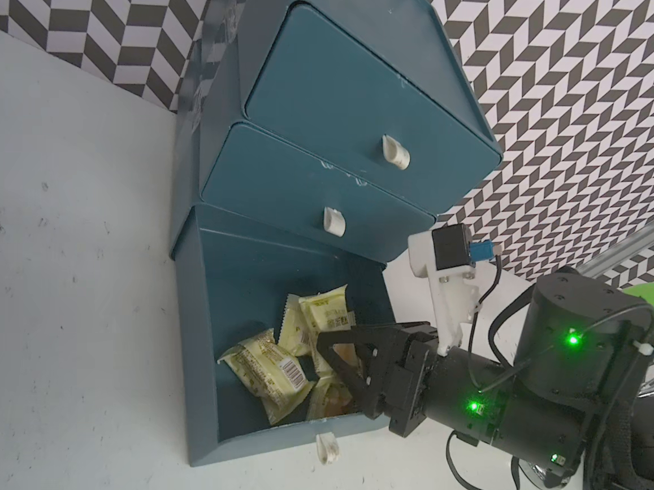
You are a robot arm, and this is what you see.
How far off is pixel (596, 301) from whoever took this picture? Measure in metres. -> Estimated at 0.204 m.
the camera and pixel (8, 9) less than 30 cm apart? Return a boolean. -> false
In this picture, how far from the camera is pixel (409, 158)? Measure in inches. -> Looks like 11.6 in.
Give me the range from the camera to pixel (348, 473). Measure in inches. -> About 13.0 in from the camera.
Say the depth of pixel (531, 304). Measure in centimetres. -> The depth is 21.9 cm.
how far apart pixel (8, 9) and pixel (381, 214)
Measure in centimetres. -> My estimate is 36.6 cm.
